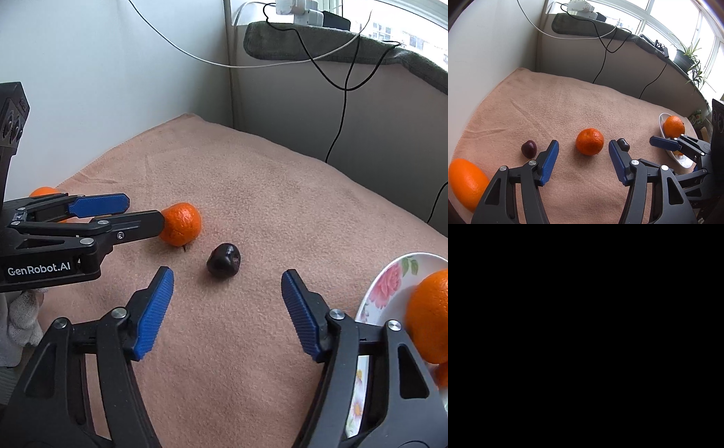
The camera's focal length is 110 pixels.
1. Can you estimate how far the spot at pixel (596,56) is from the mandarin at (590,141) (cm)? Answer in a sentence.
The direct distance between the mandarin at (590,141) and the spot at pixel (596,56) works out to 33.1cm.
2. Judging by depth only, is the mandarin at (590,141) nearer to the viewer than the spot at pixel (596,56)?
yep
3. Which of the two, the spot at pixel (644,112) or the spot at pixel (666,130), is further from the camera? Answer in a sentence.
Looking at the spot at pixel (644,112) and the spot at pixel (666,130), the one further back is the spot at pixel (644,112).
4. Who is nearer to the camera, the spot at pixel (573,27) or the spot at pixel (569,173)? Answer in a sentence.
Of the spot at pixel (573,27) and the spot at pixel (569,173), nearest the camera position is the spot at pixel (569,173).
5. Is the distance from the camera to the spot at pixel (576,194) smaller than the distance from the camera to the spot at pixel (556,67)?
yep
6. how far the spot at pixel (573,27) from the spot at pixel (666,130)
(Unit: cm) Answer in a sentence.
Going straight from the spot at pixel (573,27) to the spot at pixel (666,130) covers 42.8cm.
